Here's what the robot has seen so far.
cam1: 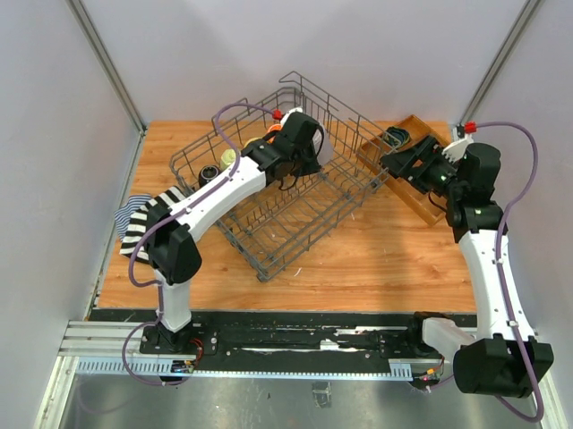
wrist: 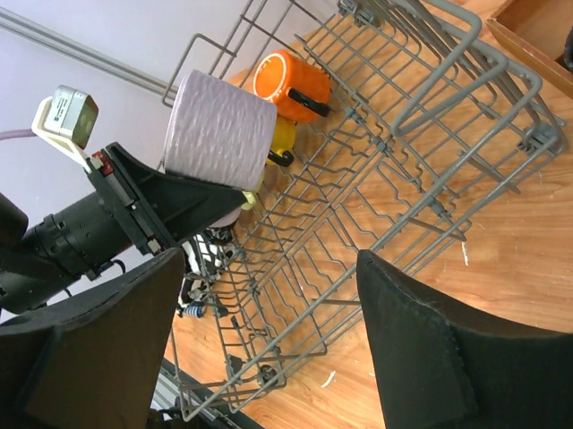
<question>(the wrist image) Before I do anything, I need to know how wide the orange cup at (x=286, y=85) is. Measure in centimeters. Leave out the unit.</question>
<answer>8.5</answer>
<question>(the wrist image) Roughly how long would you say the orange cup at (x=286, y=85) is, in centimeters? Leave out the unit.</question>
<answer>12.8</answer>
